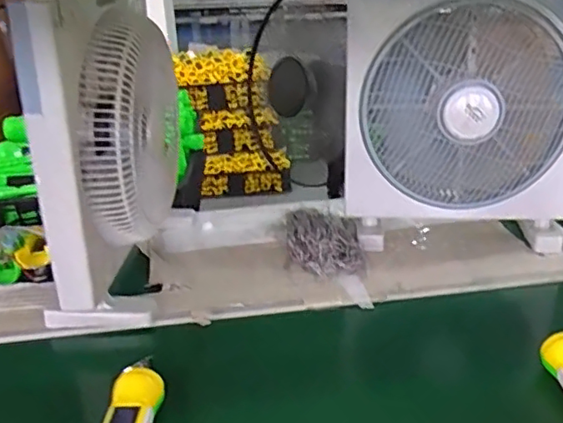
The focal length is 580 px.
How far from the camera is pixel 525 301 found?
95.7 cm

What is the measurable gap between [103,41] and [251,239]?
41.1cm

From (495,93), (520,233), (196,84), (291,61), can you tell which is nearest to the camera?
(495,93)

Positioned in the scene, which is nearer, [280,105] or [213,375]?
[213,375]

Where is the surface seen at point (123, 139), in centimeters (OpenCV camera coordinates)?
(-18.7, -8.5, 69.0)

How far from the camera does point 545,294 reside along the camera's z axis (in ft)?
3.113

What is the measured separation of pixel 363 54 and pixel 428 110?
0.130 metres

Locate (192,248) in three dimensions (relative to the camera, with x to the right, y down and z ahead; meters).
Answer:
(-0.147, 0.061, 0.964)

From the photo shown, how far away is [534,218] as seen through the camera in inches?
36.83

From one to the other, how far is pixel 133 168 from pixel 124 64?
0.124 meters

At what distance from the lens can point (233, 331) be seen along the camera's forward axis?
2.612 feet

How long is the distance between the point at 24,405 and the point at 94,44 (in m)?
0.439

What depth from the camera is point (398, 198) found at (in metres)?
0.947

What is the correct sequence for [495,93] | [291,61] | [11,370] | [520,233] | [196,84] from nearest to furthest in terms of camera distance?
[11,370]
[495,93]
[520,233]
[291,61]
[196,84]

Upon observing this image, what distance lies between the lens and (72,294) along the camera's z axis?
90.3cm

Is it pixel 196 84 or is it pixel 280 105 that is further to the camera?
pixel 196 84

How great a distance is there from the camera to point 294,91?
3.957ft

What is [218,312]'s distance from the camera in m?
0.812

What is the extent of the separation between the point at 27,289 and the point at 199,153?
1.711ft

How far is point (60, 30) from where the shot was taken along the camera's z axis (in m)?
0.623

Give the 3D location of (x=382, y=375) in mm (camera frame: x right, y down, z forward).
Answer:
(152, 247, 871)

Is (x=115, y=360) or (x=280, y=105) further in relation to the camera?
(x=280, y=105)

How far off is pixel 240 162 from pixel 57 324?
2071mm
